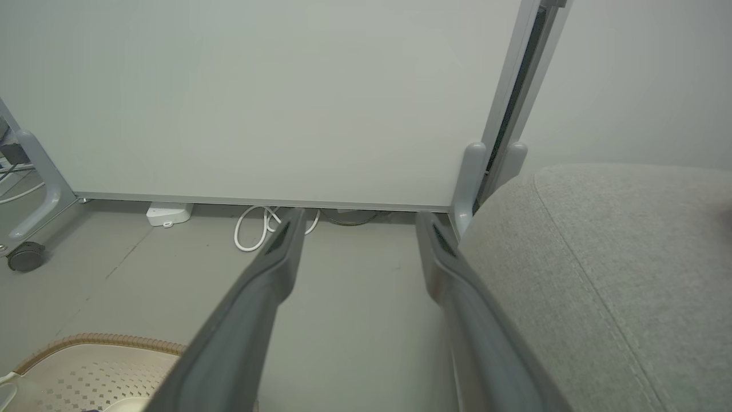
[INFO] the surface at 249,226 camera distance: 67.6 cm.
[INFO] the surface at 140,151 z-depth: 56.5 cm.
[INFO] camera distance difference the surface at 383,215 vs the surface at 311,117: 21.4 cm.
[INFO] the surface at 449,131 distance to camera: 51.5 cm.
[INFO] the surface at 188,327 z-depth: 47.9 cm.
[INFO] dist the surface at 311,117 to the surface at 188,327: 42.9 cm.
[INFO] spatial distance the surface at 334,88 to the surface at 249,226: 39.4 cm.
